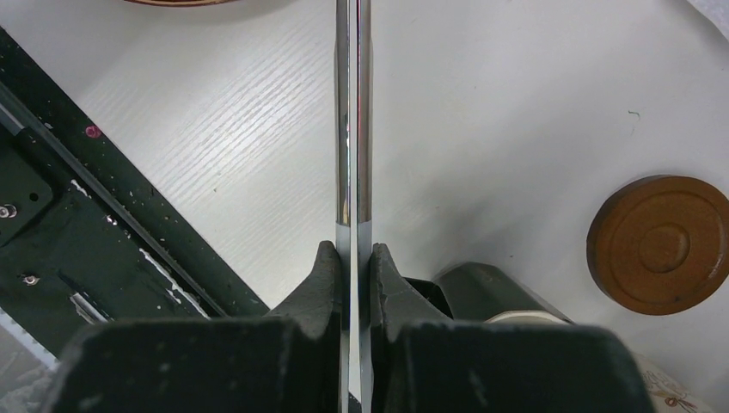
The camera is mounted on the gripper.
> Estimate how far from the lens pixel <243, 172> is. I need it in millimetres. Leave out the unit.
275
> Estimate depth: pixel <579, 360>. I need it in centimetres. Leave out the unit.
3.2
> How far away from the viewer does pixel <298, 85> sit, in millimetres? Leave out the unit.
263
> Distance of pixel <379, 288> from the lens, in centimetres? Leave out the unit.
9.6
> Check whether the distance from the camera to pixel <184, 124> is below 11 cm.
No
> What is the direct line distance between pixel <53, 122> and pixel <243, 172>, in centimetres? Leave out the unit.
14.9
